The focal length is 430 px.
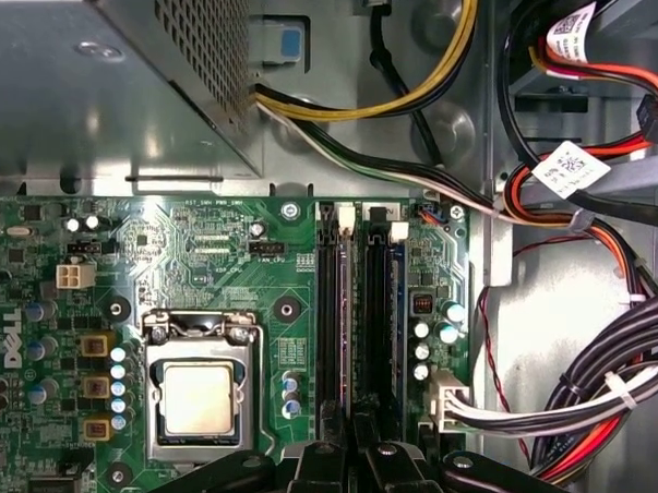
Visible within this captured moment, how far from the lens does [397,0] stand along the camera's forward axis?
0.200 meters

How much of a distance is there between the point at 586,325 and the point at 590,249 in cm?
3.7

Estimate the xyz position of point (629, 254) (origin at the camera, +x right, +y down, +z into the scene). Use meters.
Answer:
(0.111, 0.003, 0.160)

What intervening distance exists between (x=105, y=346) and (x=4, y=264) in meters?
0.060

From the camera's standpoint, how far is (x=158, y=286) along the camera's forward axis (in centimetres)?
18.8

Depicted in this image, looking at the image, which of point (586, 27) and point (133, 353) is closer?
point (586, 27)

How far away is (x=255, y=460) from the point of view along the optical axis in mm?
102

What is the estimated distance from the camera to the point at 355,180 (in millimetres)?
199

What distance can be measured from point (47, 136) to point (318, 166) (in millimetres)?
111

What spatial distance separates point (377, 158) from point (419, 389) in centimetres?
10.2

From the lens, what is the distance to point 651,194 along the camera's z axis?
0.128 meters

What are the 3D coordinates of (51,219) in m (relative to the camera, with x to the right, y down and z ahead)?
(-0.122, -0.012, 0.186)

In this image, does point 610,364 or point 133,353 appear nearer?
point 610,364

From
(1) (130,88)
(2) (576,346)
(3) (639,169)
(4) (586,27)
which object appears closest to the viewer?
(1) (130,88)

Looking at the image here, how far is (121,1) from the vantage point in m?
0.054

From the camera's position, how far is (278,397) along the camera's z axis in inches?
7.51

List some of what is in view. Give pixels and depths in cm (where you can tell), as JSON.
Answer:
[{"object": "white latch", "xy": [348, 215], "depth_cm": 17.3}, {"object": "motherboard", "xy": [138, 255], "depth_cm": 18.8}, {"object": "PSU", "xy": [83, 81], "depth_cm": 7.2}, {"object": "CPU", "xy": [200, 399], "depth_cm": 18.4}, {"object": "cables", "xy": [584, 407]}]

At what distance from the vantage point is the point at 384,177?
18.5 cm
